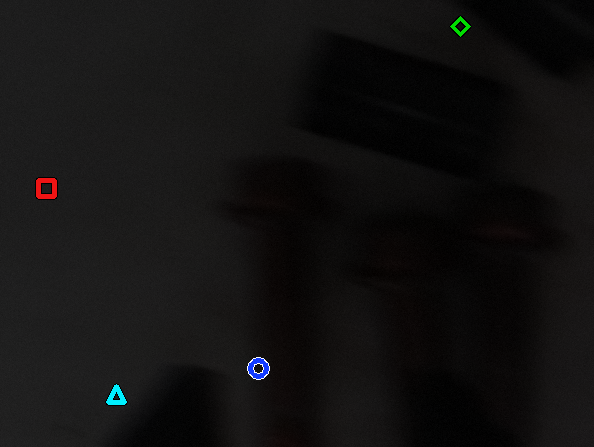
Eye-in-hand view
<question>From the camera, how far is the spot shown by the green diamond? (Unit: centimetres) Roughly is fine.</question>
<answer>16 cm</answer>
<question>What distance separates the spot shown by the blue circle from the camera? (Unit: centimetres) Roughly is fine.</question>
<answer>17 cm</answer>
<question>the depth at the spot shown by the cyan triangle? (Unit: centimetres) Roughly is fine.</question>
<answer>17 cm</answer>
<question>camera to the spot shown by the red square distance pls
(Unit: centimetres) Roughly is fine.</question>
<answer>16 cm</answer>
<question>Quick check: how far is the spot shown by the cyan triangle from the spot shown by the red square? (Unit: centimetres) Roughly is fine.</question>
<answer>4 cm</answer>
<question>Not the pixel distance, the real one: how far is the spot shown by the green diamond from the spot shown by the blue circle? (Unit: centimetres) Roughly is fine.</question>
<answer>7 cm</answer>
